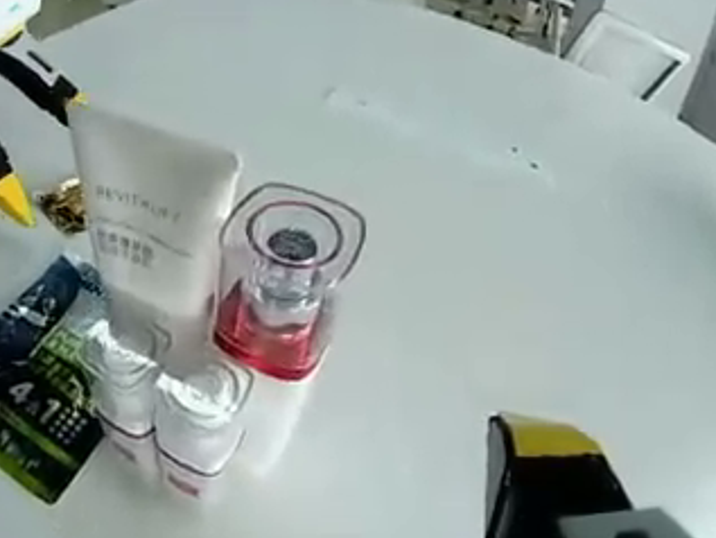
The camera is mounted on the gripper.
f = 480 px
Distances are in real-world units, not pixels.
The spot at pixel column 389, row 346 lies at a distance from the spot at pixel column 583, row 175 of about 40.3 centimetres.
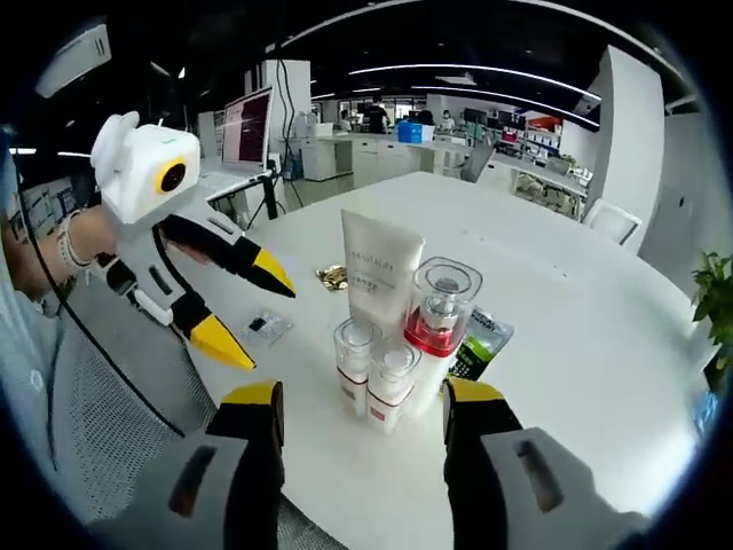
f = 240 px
The spot at pixel column 194, row 328 lies at a distance from the spot at pixel column 299, row 96 of about 467.9 centimetres.
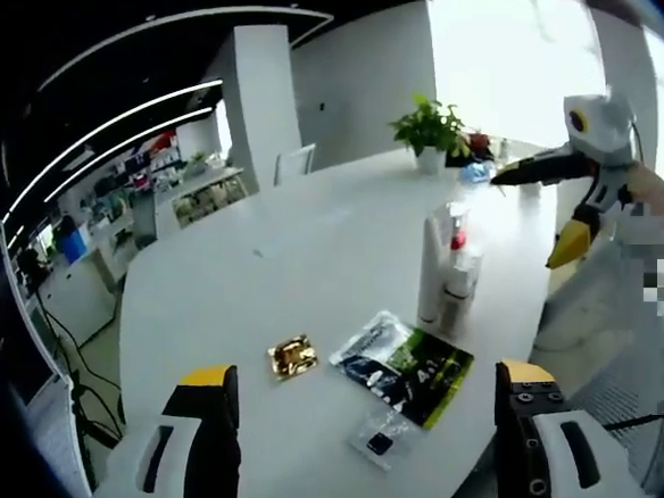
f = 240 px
The spot at pixel column 156, row 277 lies at a distance from the spot at pixel column 364, row 325 of about 64.4 centimetres.
